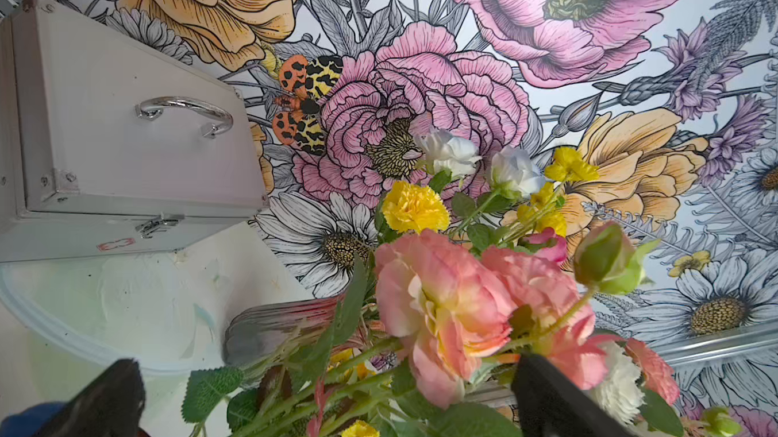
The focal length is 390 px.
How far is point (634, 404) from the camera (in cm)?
34.8
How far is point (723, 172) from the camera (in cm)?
58.7
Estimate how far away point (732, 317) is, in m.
0.764
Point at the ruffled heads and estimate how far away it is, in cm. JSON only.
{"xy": [412, 207], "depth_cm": 38.2}
